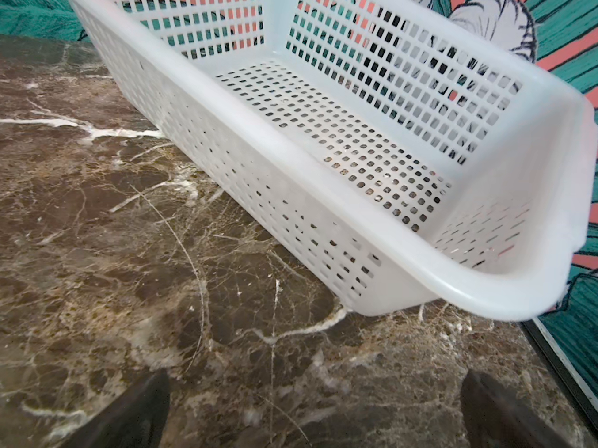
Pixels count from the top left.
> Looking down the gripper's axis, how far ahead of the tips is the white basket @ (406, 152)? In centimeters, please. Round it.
about 25 cm
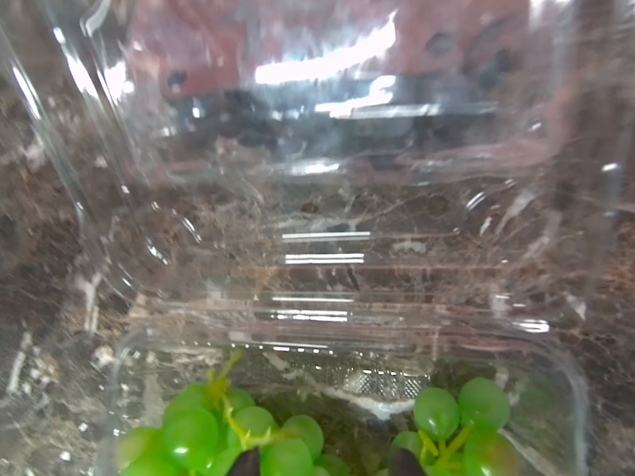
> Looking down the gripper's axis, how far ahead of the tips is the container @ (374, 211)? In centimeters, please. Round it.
about 12 cm
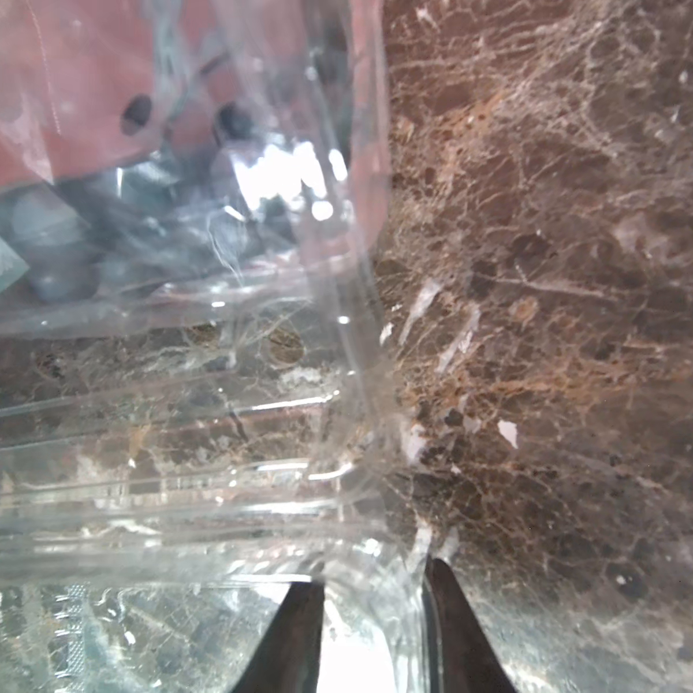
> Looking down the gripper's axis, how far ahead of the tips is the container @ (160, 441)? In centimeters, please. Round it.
about 7 cm
